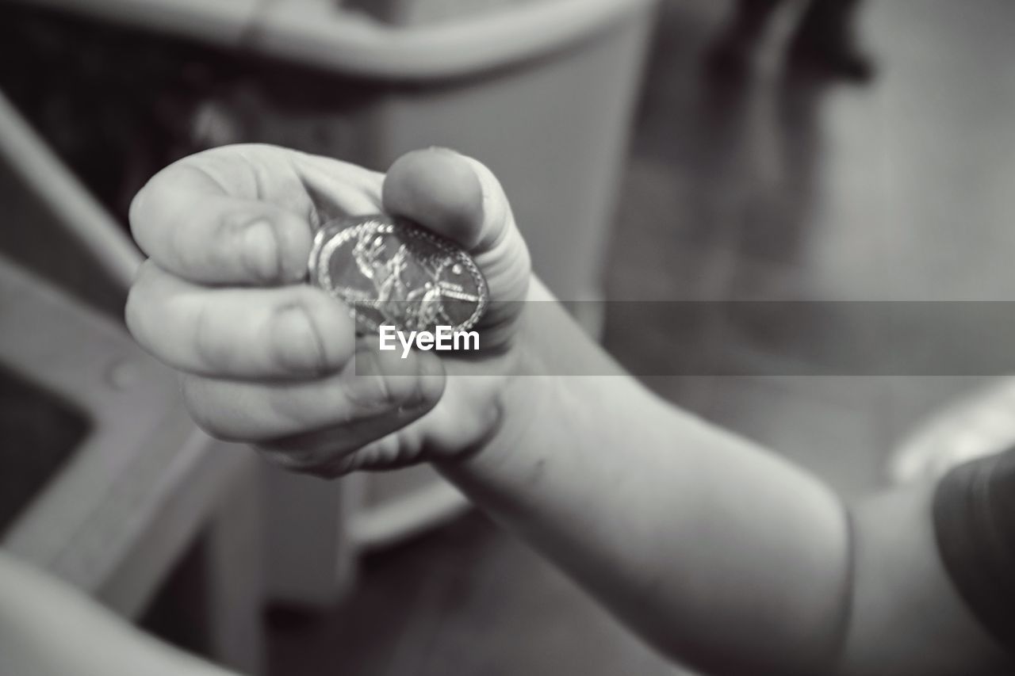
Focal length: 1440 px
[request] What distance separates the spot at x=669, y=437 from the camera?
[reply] It's roughly 306 mm from the lens.
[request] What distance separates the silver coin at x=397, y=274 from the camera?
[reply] It's roughly 230 mm from the lens.
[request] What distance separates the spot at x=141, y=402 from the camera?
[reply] It's roughly 311 mm from the lens.
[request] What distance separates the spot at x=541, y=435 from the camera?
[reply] It's roughly 283 mm from the lens.
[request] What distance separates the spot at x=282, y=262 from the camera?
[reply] It's roughly 206 mm from the lens.
